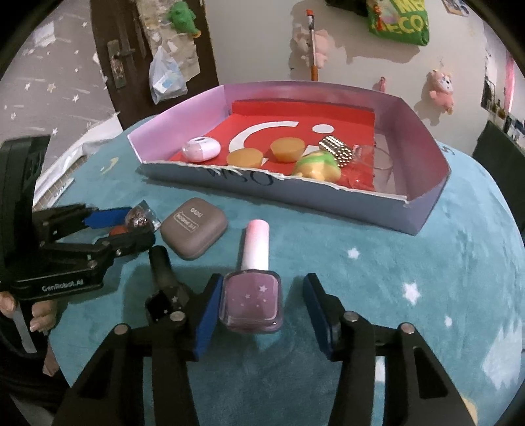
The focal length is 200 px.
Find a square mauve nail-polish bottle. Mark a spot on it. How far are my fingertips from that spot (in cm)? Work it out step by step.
Where the fingertips would meet: at (264, 282), depth ≈ 12.9 cm
Square mauve nail-polish bottle: at (252, 295), depth ≈ 10.2 cm
Ahead = object depth - fingertip depth = 10.2 - 12.9 = -2.7 cm
Right of the fingertips ≈ -0.7 cm
Down from the fingertips ≈ -0.1 cm
Straight-line distance = sqrt(ahead^2 + right^2 + down^2) = sqrt((-2.7)^2 + (-0.7)^2 + (-0.1)^2) = 2.8 cm
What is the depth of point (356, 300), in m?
0.11
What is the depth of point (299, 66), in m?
0.88
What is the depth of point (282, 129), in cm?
27.6
